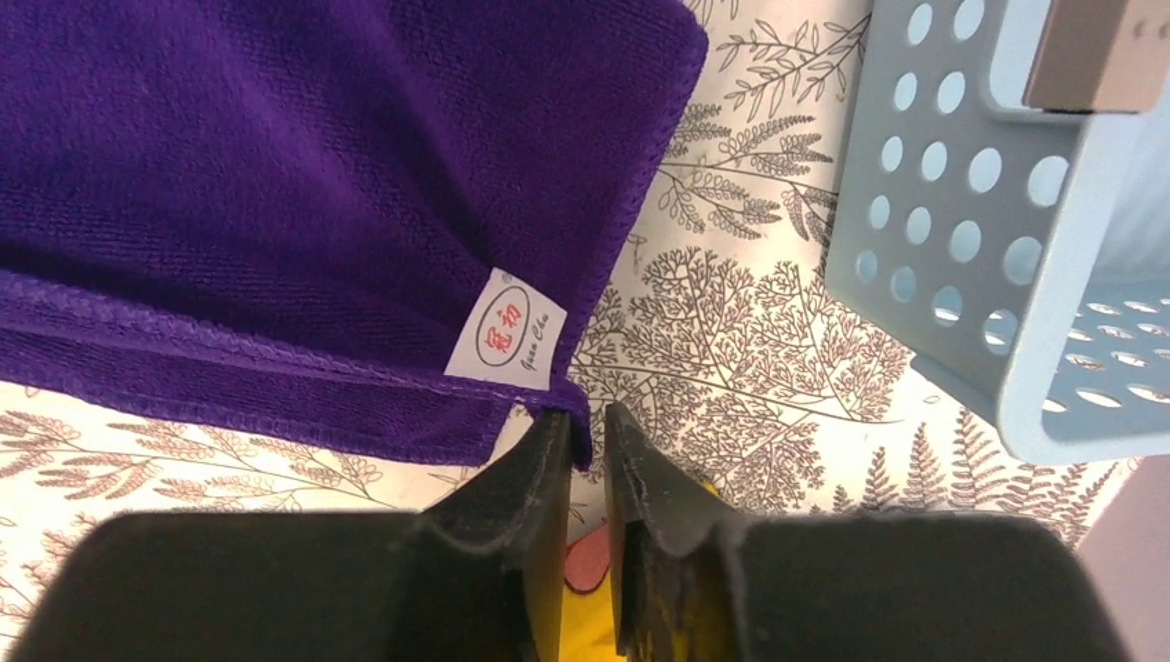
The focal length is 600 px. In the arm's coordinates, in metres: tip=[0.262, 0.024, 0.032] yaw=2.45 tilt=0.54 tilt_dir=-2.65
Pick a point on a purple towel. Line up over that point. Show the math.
Purple towel: pixel (286, 164)
Going straight down, the gripper lands at: (569, 367)
Offset right in the image ≈ -0.067 m
Offset up in the image ≈ 0.057 m
Image right, in the arm's axes = (cos(yaw), sin(yaw)) = (cos(2.45), sin(2.45)) = (-0.770, 0.638)
Image up, in the arm's axes = (-sin(yaw), cos(yaw)) = (-0.638, -0.770)
Move = offset right × image right + offset up × image up = -0.067 × (-0.770, 0.638) + 0.057 × (-0.638, -0.770) = (0.015, -0.087) m
Goal = tip + move = (0.262, 0.024) + (0.015, -0.087) = (0.277, -0.063) m
Distance to move = √(0.015² + (-0.087)²) = 0.088 m
Lined up already (within 0.02 m)? 0.088 ≥ 0.02, so no
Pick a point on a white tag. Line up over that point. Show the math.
White tag: pixel (505, 345)
Going straight down, the gripper lands at: (569, 367)
Offset right in the image ≈ -0.018 m
Offset up in the image ≈ 0.012 m
Image right, in the arm's axes = (cos(yaw), sin(yaw)) = (cos(2.45), sin(2.45)) = (-0.770, 0.638)
Image up, in the arm's axes = (-sin(yaw), cos(yaw)) = (-0.638, -0.770)
Move = offset right × image right + offset up × image up = -0.018 × (-0.770, 0.638) + 0.012 × (-0.638, -0.770) = (0.006, -0.021) m
Goal = tip + move = (0.262, 0.024) + (0.006, -0.021) = (0.268, 0.003) m
Distance to move = √(0.006² + (-0.021)²) = 0.022 m
Lined up already (within 0.02 m)? 0.022 ≥ 0.02, so no
